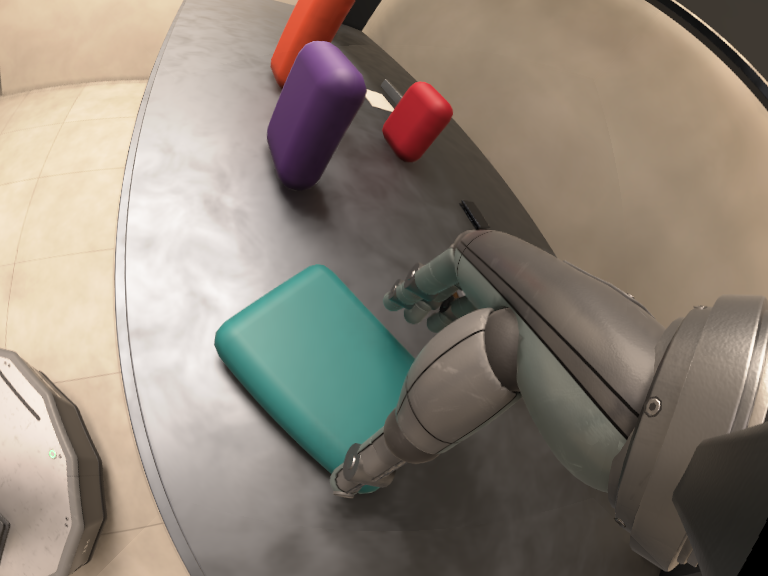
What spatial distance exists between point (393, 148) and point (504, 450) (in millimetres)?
462

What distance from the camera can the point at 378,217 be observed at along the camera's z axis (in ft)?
1.232

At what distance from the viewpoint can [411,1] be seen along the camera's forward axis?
0.948 metres

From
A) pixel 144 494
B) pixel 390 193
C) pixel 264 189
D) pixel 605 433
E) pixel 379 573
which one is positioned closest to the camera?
pixel 605 433

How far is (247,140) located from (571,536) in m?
0.662

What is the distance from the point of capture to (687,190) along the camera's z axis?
0.442 metres

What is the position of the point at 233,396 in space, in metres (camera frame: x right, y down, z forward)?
(-0.105, 0.076, 0.189)

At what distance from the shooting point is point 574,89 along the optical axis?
1.988ft

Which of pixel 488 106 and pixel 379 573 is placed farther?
pixel 488 106

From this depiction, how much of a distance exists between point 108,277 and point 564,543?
4.295 feet

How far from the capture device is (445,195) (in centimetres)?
50.6

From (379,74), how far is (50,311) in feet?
4.169

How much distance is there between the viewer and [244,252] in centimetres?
25.3

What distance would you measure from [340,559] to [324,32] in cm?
59.9

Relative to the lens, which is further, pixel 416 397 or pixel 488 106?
pixel 488 106

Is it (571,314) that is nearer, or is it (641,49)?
(571,314)

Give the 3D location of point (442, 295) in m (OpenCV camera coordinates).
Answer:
(0.042, 0.005, 0.222)

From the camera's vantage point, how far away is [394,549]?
18.0 cm

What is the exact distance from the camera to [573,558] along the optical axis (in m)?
0.243

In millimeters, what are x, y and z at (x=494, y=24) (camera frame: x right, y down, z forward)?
(368, -877, 721)

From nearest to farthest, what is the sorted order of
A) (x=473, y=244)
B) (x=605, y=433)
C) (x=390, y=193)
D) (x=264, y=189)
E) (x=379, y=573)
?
(x=605, y=433) < (x=473, y=244) < (x=379, y=573) < (x=264, y=189) < (x=390, y=193)

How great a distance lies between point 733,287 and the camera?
0.375 meters

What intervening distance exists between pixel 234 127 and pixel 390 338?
325mm
